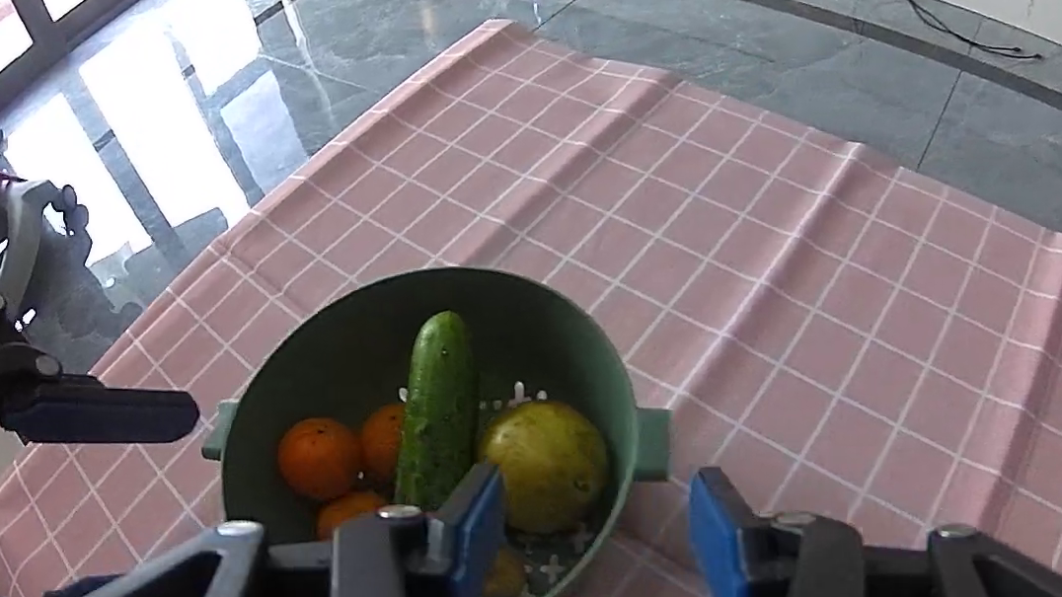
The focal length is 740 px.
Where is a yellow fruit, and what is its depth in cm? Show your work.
Location: (552, 460)
Edges: (522, 404), (574, 524)
Apparent size = sqrt((574 - 522)^2 + (524 - 404)^2) = 131 px
Actual size: about 6.1 cm
Depth = focal length * actual size / apparent size = 740 * 6.1 / 131 = 34.5 cm
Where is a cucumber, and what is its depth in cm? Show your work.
Location: (442, 380)
Edges: (405, 406), (476, 415)
Apparent size = sqrt((476 - 405)^2 + (415 - 406)^2) = 72 px
Actual size: about 3.4 cm
Depth = focal length * actual size / apparent size = 740 * 3.4 / 72 = 34.9 cm
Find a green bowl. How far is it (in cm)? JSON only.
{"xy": [536, 343], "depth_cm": 38.7}
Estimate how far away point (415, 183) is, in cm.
54.6
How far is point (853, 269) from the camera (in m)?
0.456
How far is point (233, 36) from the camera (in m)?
1.640
